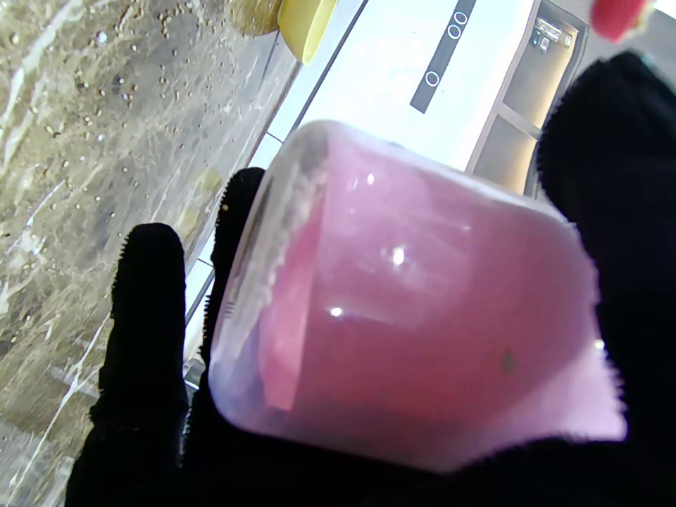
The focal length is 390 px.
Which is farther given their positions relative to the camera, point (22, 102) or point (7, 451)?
point (7, 451)

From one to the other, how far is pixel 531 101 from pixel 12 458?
0.946 meters

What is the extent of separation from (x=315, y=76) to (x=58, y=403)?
1.981 ft

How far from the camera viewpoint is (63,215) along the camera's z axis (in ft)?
0.593

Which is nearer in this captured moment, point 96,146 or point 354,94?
point 96,146

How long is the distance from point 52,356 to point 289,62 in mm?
419

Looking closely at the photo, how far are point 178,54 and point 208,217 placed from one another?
0.265m

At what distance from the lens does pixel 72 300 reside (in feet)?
0.752

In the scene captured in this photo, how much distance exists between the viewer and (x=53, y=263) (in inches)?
7.52

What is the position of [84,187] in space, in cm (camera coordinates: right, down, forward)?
(-12.6, -3.3, 18.8)

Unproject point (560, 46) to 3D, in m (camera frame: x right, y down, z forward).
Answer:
(0.486, -0.454, 0.844)

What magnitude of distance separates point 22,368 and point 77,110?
0.491 feet

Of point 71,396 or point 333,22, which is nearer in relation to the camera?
point 71,396

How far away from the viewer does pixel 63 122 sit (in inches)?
6.02

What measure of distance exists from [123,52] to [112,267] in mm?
151

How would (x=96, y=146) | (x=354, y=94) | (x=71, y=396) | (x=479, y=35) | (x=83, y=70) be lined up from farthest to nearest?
(x=479, y=35) → (x=354, y=94) → (x=71, y=396) → (x=96, y=146) → (x=83, y=70)

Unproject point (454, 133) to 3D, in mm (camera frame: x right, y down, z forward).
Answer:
(220, -227, 731)

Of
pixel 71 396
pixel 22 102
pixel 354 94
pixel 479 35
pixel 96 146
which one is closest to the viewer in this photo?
pixel 22 102

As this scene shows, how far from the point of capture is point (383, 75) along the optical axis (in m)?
0.707

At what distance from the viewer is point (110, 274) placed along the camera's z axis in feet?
0.878

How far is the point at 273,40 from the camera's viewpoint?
14.97 inches

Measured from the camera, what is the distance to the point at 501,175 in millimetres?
754

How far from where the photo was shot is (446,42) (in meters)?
0.754
